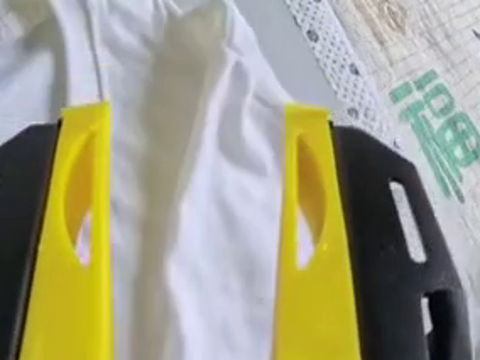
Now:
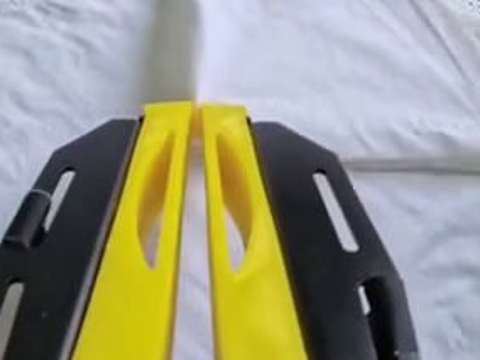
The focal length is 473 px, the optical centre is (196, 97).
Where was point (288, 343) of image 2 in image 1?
moved
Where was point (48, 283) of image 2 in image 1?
on the gripper
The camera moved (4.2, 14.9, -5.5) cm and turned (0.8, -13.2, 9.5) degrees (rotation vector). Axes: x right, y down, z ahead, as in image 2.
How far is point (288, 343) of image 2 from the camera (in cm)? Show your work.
Same point in image 1: it moved, so can't triangulate
Estimated depth ~ 6.5 cm
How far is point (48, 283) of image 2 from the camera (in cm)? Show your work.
Same point in image 1: it moves with the camera, so can't triangulate
Estimated depth ~ 7.4 cm
